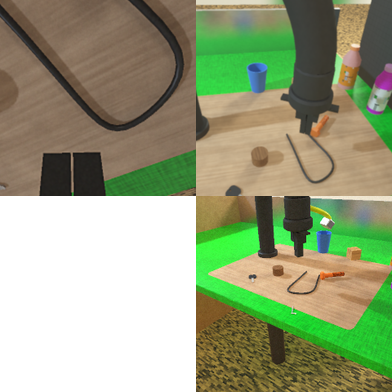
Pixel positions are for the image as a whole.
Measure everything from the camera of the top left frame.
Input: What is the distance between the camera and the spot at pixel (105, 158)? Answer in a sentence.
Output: The z-distance from the camera to the spot at pixel (105, 158) is 248mm.
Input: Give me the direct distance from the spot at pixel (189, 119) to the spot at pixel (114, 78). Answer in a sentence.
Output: Taking depth into account, the spot at pixel (189, 119) and the spot at pixel (114, 78) are 78mm apart.
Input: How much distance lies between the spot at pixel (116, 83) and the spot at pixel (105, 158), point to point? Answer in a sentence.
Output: The direct distance between the spot at pixel (116, 83) and the spot at pixel (105, 158) works out to 83mm.
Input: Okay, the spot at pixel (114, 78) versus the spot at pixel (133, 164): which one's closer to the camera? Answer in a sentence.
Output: In the comparison between the spot at pixel (114, 78) and the spot at pixel (133, 164), the closer to the camera is the spot at pixel (114, 78).
